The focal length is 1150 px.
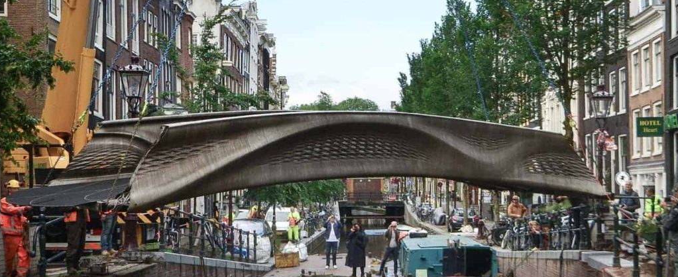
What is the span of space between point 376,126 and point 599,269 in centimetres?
1005

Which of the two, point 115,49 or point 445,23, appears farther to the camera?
point 445,23

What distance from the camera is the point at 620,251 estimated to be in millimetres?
17958

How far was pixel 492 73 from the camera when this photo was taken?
50.1m

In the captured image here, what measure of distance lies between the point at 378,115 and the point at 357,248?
25.1m

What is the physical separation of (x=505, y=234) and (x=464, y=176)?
24964mm

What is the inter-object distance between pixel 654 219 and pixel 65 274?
8.28 m

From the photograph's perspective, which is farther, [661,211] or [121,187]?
[661,211]

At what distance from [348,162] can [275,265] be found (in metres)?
27.4

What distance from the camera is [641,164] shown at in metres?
47.5

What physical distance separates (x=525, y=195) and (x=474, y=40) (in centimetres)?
4126

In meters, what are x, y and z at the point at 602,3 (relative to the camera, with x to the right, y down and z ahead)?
(8.32, -4.26, 36.41)

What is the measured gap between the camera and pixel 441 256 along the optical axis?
31.7 metres

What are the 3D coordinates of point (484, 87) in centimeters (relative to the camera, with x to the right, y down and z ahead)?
(630, -223, 5003)

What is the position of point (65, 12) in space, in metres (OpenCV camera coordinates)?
(-4.92, -2.27, 20.70)

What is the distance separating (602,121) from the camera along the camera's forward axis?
993 inches

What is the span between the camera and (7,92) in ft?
52.7

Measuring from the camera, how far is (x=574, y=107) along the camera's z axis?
204 feet

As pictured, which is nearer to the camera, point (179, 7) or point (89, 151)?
point (89, 151)

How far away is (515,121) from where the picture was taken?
154ft

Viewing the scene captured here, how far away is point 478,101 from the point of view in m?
54.4

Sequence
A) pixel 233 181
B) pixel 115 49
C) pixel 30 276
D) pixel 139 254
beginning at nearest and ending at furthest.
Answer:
pixel 233 181
pixel 30 276
pixel 139 254
pixel 115 49

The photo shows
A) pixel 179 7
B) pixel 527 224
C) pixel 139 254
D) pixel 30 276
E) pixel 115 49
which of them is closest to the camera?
pixel 30 276
